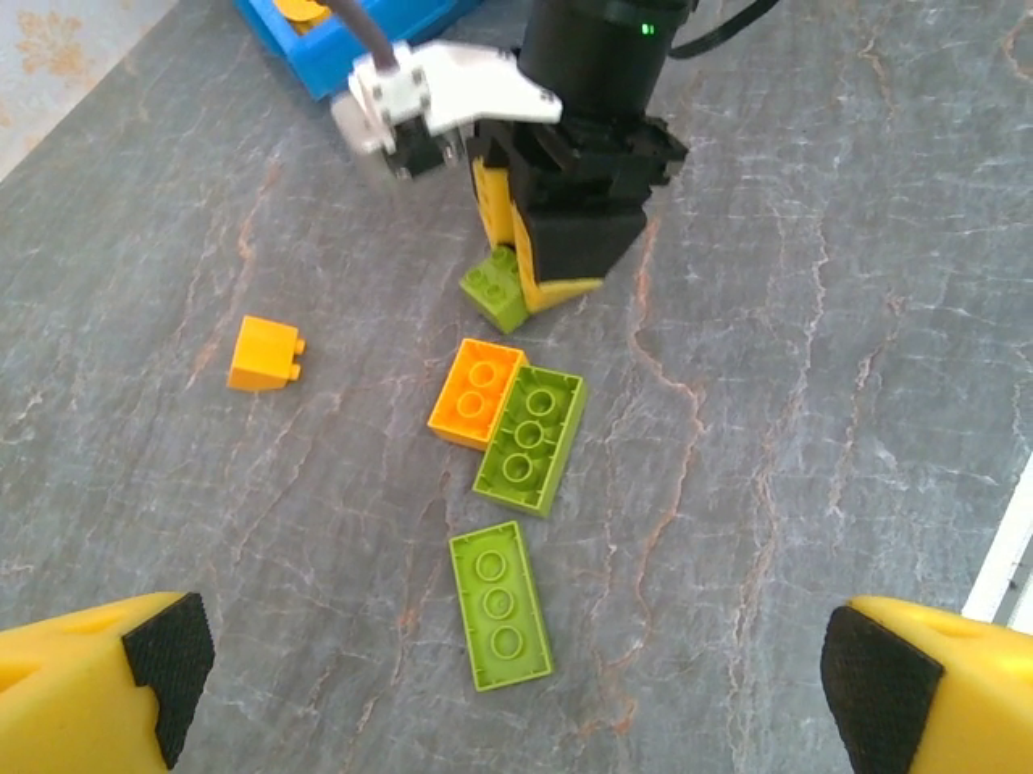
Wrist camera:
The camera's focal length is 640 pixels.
In standard pixel coordinates, does the loose orange brick @ x=476, y=392 have a smaller x-coordinate than the orange cube @ x=267, y=357?
A) yes
B) no
B
If the loose orange brick @ x=476, y=392 is to end up where the orange cube @ x=267, y=357 is now, must it go left or right in the camera view?
A) right
B) left
B
